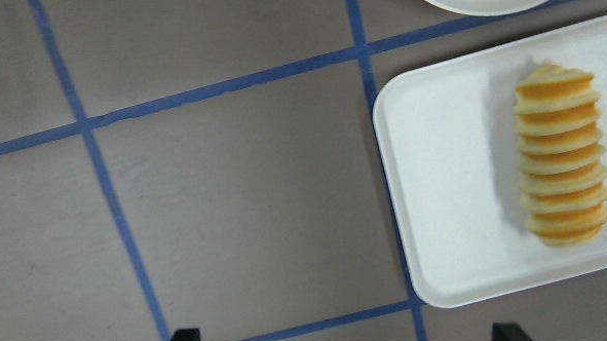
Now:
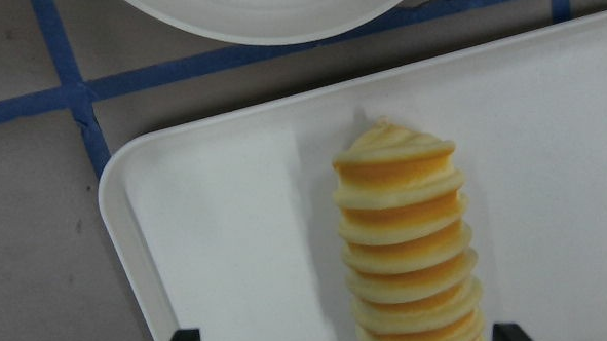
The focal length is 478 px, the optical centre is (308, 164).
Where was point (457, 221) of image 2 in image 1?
[594, 122]
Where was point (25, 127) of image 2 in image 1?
[331, 71]
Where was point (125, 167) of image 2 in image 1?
[386, 94]
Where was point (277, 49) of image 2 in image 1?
[481, 21]
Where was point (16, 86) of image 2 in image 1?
[330, 47]
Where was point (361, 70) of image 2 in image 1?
[531, 32]
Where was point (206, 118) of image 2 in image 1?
[439, 63]
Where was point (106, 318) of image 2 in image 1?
[360, 192]
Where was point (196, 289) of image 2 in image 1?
[418, 173]
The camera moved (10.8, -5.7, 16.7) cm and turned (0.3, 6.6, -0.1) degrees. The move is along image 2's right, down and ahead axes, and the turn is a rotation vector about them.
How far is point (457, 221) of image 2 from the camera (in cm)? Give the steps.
In image 1: (594, 122)
Lens distortion: small
With the camera's turn undone = (594, 122) rotated by (-0.3, -6.6, 0.1) degrees = (524, 127)
Shift in y = 127 - 221 = -94 px
Pixels from centre = 127 - 164 = -37 px
Depth = (focal length * move down - pixels from centre * move ahead) / shift = (478 * (-5.7) - (-37) * 16.7) / (-94) = (-2724.6 - (-617.9)) / (-94) = -2106.7 / (-94) = 22.4 cm
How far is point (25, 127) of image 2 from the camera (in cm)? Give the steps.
In image 1: (331, 71)
Lens distortion: small
With the camera's turn undone = (331, 71) rotated by (-0.3, -6.6, 0.1) degrees = (276, 73)
Shift in x = 276 - 25 = 251 px
Pixels from centre = 276 - 308 = -32 px
Depth = (focal length * move right - pixels from centre * move ahead) / shift = (478 * 10.8 - (-32) * 16.7) / 251 = (5162.4 - (-534.4)) / 251 = 5696.8 / 251 = 22.7 cm
